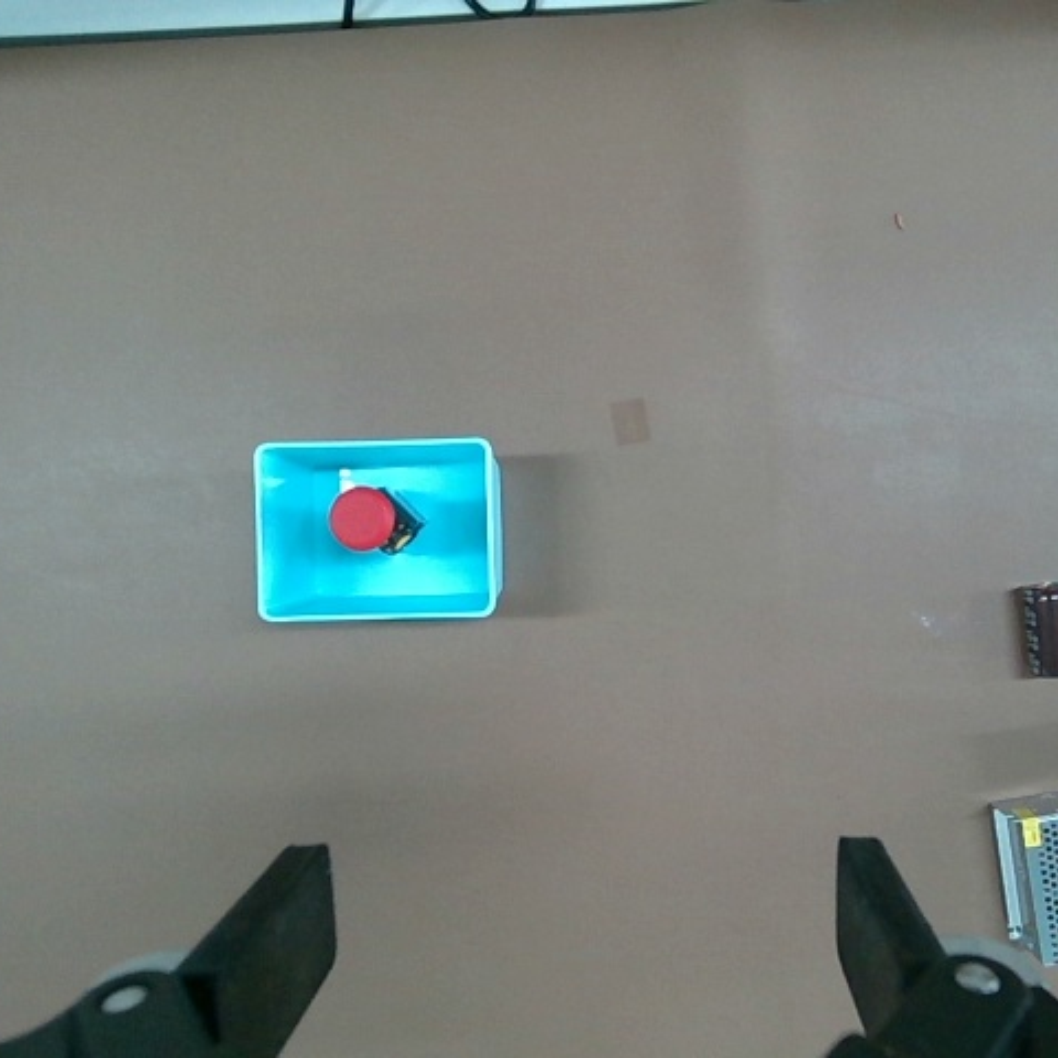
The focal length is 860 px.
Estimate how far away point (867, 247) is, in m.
0.59
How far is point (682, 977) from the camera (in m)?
0.59
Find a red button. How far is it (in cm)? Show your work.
Position in the image: (364, 516)
Edges: (329, 519), (395, 519)
Span in the image = 395 - 329 = 66 px
Physical span ≈ 3.9 cm
Depth = focal length * physical span / span in the image = 860 * 3.9 / 66 = 50.8 cm
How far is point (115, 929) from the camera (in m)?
0.59
